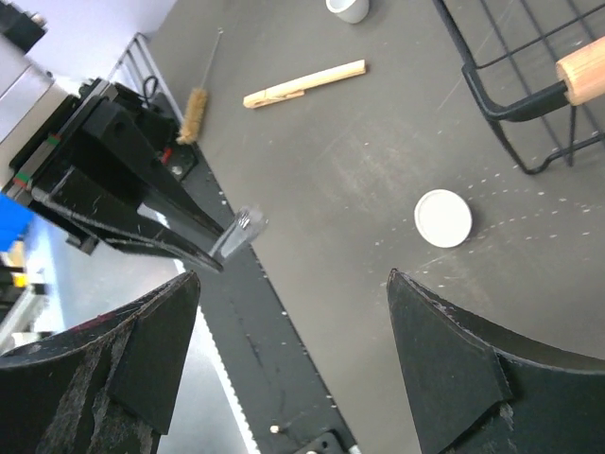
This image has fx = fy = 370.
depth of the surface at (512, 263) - 12.0 inches
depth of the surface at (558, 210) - 11.5 inches
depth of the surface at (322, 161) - 17.2 inches
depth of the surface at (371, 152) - 15.8 inches
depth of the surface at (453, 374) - 3.4 inches
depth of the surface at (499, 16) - 13.5 inches
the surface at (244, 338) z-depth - 17.9 inches
